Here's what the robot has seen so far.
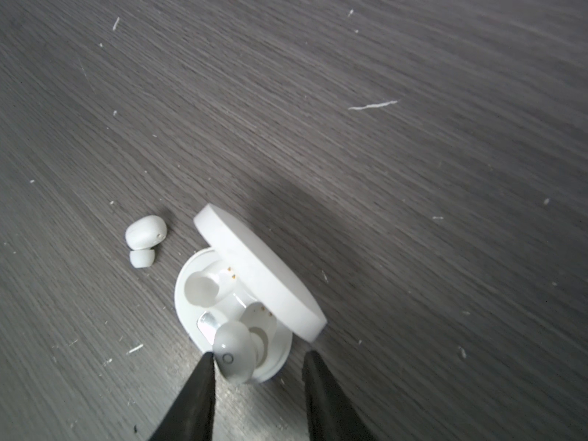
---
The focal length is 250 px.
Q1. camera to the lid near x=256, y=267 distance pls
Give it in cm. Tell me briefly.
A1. About 7.2 cm.

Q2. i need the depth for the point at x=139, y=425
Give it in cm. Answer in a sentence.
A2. The depth is 11.5 cm.

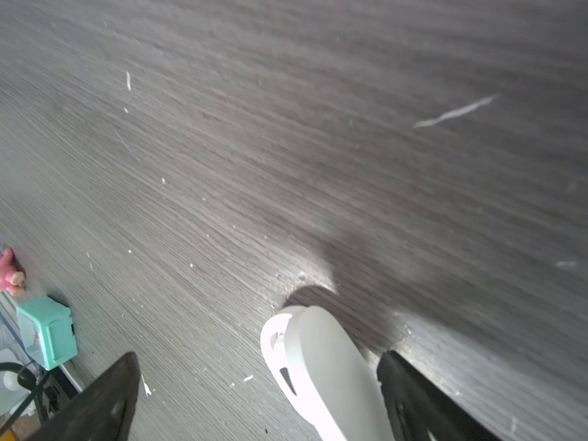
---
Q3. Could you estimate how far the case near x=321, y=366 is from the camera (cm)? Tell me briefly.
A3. 8.8 cm or so.

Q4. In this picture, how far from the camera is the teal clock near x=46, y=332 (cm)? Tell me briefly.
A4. Depth: 22.8 cm.

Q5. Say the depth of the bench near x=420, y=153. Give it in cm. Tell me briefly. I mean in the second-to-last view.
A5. Maybe 13.0 cm.

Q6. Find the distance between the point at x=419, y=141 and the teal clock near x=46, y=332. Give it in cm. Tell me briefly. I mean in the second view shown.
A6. Around 36.3 cm.

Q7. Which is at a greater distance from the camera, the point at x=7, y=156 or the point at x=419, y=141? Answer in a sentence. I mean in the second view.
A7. The point at x=7, y=156 sits farther back.

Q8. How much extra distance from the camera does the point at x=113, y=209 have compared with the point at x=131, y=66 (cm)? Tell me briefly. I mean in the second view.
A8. By about 3.4 cm.

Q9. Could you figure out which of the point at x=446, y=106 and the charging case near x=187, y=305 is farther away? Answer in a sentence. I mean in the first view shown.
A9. I'd go with the point at x=446, y=106.

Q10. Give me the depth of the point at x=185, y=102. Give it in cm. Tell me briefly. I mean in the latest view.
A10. Maybe 14.3 cm.

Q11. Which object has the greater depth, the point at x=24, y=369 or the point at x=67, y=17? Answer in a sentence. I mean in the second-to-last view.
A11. That would be the point at x=67, y=17.

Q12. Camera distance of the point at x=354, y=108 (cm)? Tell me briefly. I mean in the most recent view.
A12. Looks like 11.2 cm.

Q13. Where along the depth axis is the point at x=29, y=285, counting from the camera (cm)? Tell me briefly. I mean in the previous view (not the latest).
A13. Roughly 13.3 cm from the viewpoint.

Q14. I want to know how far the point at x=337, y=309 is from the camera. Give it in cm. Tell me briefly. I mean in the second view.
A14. Approximately 13.1 cm.

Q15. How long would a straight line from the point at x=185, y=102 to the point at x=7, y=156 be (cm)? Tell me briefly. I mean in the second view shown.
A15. Straight line: 28.7 cm.

